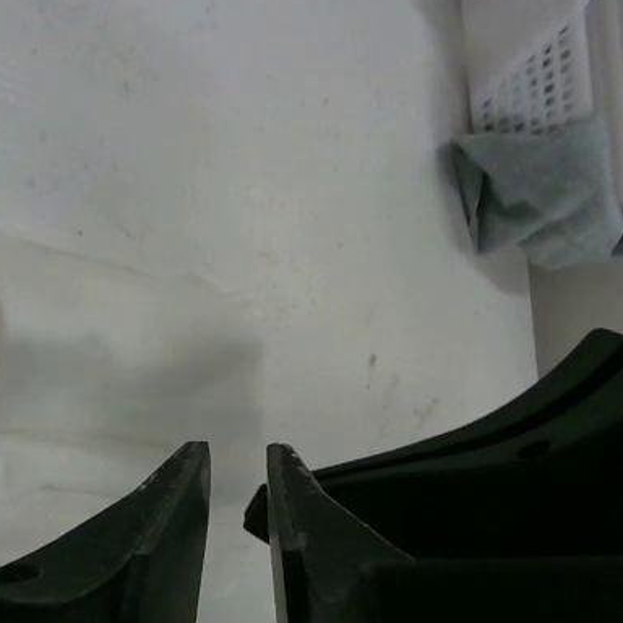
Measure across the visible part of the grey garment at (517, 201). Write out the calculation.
Actual span ~ 11.2 cm
Edge pixels: (466, 210), (611, 185)
Apparent span = sqrt((611 - 466)**2 + (210 - 185)**2) = 147 px
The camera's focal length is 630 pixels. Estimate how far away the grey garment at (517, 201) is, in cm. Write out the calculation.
Depth = focal length * actual span / apparent span = 630 * 11.2 / 147 = 48.0 cm
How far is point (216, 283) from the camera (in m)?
0.292
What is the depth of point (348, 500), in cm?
17.8
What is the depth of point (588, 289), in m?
0.708
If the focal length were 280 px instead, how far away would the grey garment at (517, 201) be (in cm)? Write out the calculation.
Depth = focal length * actual span / apparent span = 280 * 11.2 / 147 = 21.3 cm
